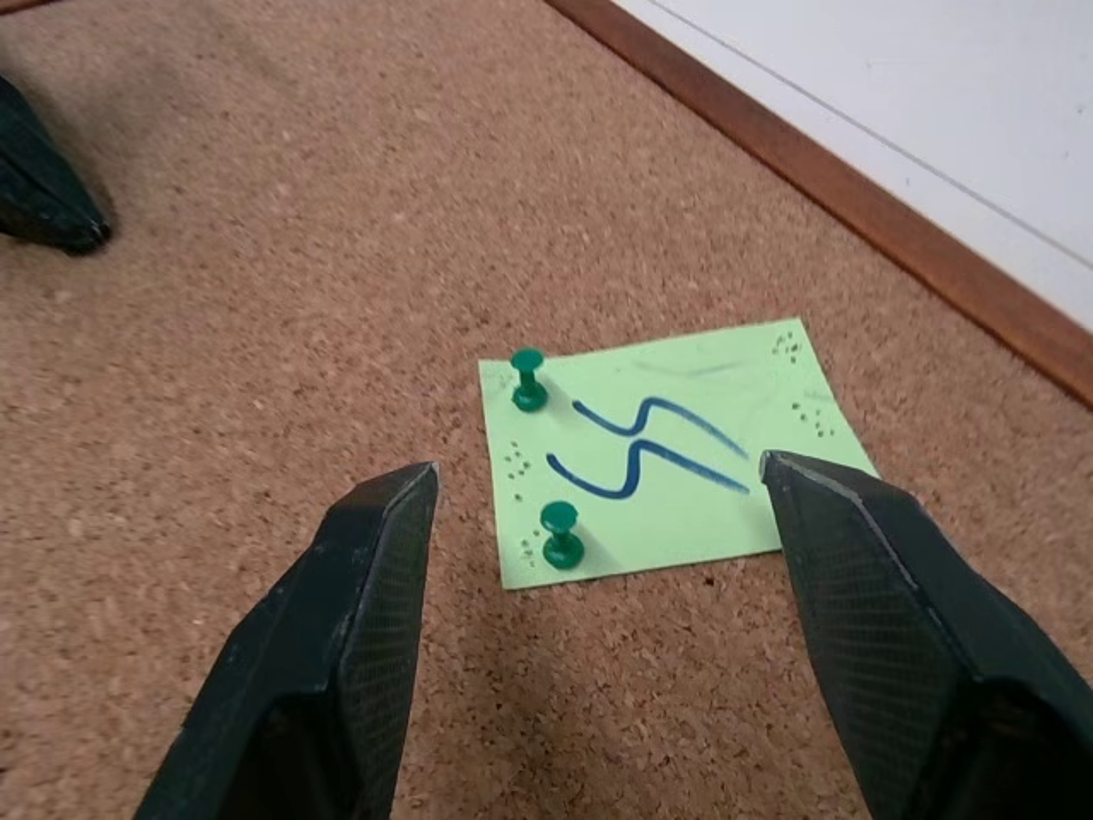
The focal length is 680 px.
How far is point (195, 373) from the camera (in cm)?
15.0
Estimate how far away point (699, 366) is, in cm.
15.0
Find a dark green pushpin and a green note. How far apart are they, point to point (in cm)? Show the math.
Dark green pushpin: at (564, 550), depth ≈ 12.5 cm
Green note: at (666, 491), depth ≈ 13.4 cm
Difference across the image ≈ 2.3 cm
Depth difference = 13.4 − 12.5 = 0.9 cm
Total distance = √(difference across the image² + depth difference²) = √(2.3² + 0.9²) = 2.5 cm
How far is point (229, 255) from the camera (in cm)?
17.0
